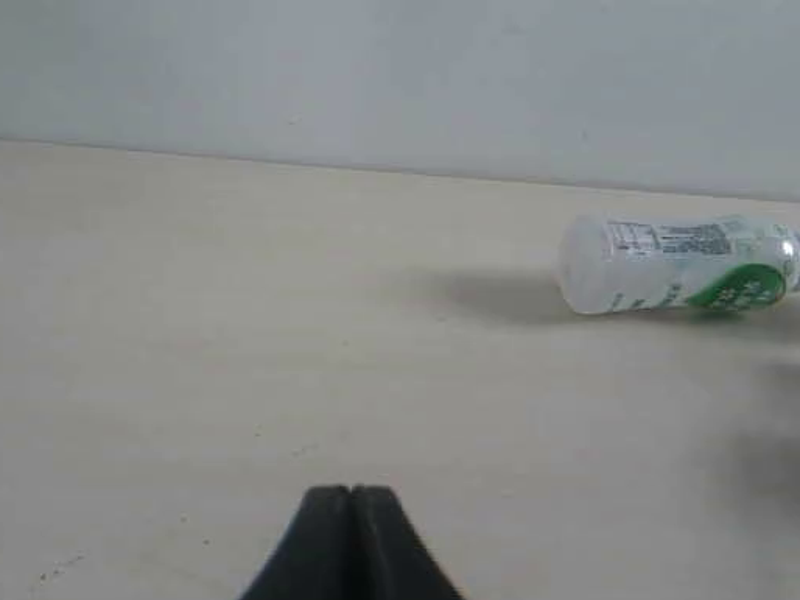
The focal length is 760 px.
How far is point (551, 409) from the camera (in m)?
0.42
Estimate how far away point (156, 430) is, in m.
0.38
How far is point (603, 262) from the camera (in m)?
0.47
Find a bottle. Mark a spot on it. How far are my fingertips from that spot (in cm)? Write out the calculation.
Where the fingertips would meet: at (359, 543), depth ≈ 12.0 cm
Bottle: at (733, 264), depth ≈ 48.0 cm
Forward = object depth − fingertip depth = 48.0 − 12.0 = 36.0 cm
Right of the fingertips ≈ 23.7 cm
Down from the fingertips ≈ -7.9 cm
Straight-line distance = √(forward² + right² + down²) = √(36.0² + 23.7² + (-7.9)²) = 43.8 cm
